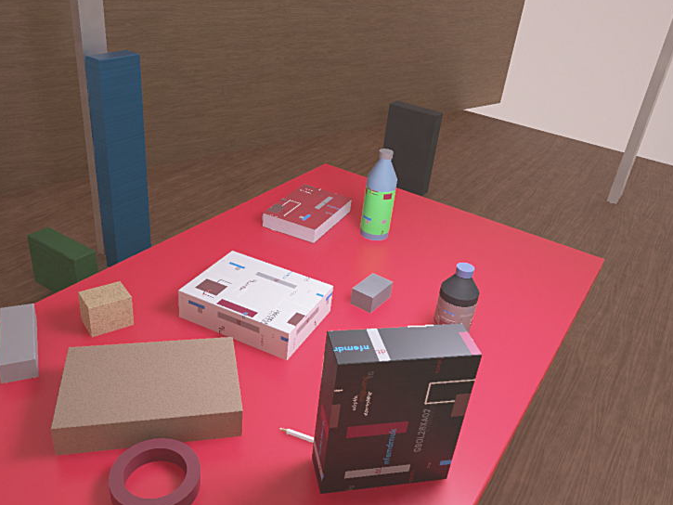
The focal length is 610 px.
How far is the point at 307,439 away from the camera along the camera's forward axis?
84.2 centimetres

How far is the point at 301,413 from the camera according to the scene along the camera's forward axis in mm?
890

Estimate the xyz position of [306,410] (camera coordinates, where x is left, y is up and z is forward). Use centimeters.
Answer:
(4.4, -23.5, 89.6)

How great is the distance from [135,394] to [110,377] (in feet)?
0.170

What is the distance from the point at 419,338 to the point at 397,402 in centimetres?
8.0

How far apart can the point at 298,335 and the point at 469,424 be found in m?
0.304

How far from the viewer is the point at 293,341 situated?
99.0 centimetres

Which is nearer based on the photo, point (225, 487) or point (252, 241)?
point (225, 487)

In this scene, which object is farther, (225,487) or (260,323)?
(260,323)

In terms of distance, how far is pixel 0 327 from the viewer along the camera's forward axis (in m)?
0.931

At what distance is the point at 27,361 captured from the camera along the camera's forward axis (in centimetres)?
87.8

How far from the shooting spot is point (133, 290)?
1.112 m

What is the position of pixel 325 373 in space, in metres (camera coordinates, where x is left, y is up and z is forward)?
(0.013, -0.146, 0.726)

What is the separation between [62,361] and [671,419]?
6.968 ft

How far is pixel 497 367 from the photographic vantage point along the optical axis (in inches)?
40.49

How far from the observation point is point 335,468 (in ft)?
2.470

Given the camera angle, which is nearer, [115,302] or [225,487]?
[225,487]
